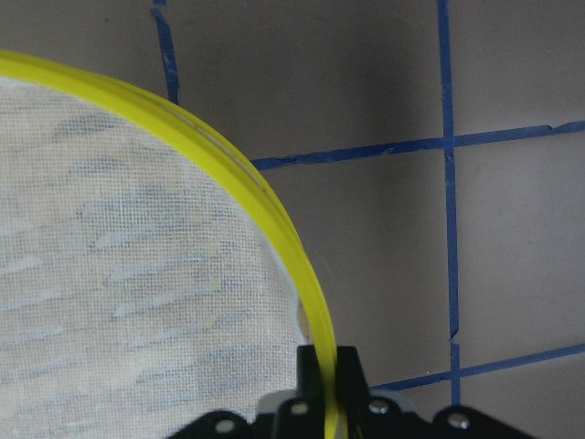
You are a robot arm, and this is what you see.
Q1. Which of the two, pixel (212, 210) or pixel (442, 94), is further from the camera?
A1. Pixel (442, 94).

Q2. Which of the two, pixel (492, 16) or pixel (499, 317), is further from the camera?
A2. Pixel (499, 317).

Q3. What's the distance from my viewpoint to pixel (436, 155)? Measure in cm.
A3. Roughly 39.1 centimeters.

